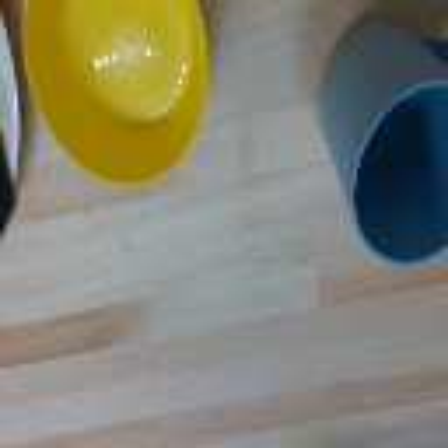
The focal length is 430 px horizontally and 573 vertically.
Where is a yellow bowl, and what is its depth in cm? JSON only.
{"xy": [120, 78], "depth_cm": 29.4}
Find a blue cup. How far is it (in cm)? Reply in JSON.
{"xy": [400, 148], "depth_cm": 29.5}
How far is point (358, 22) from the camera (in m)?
0.278
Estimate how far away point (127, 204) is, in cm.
33.1
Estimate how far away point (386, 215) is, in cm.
26.1
